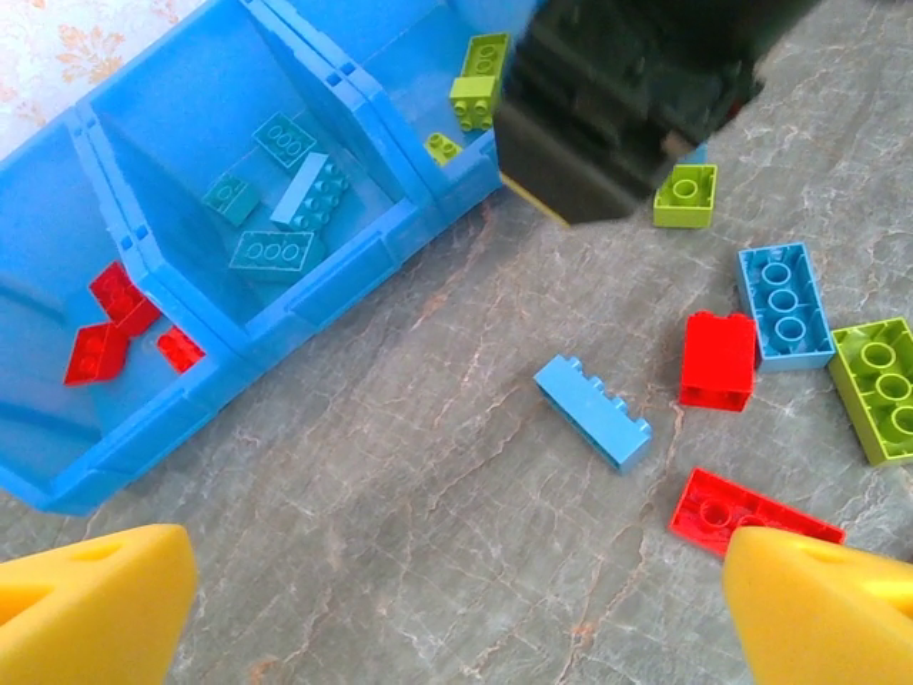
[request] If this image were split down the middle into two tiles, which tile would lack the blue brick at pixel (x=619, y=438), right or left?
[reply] Left.
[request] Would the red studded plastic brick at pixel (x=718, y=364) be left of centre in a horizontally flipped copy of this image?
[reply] Yes.
